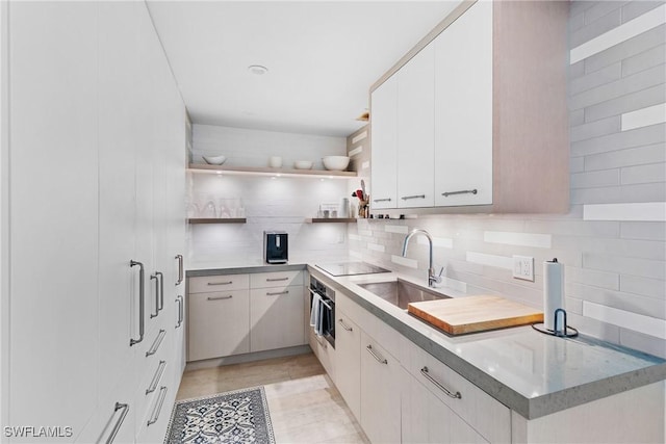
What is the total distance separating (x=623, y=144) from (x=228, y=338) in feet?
9.93

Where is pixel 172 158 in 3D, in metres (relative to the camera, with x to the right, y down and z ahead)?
(-1.06, -0.42, 2.08)

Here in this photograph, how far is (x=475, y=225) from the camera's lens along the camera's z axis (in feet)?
6.21

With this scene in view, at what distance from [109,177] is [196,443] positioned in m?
1.81

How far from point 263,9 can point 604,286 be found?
1.93 m

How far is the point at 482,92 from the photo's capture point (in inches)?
52.9

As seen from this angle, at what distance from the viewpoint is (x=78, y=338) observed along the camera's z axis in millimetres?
774

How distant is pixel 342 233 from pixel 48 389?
331 centimetres

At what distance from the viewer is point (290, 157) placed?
12.1ft

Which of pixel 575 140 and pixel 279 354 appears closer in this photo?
pixel 575 140

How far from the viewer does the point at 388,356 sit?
5.34ft

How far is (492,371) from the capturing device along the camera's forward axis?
3.27 feet

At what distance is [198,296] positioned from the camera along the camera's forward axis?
283cm

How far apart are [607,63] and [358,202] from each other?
8.28 feet

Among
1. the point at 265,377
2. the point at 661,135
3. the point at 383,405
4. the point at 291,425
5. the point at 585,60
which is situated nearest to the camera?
the point at 661,135

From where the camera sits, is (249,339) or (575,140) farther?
(249,339)

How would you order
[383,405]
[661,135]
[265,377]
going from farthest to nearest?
[265,377] → [383,405] → [661,135]

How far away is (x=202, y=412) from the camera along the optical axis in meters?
2.27

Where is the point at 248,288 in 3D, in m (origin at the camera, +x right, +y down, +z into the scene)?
(-0.80, 0.63, 2.97)

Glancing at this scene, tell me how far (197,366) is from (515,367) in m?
2.76

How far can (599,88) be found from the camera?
1281mm

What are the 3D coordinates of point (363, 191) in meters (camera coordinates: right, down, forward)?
(0.33, -0.33, 3.42)

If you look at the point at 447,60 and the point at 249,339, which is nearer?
the point at 447,60
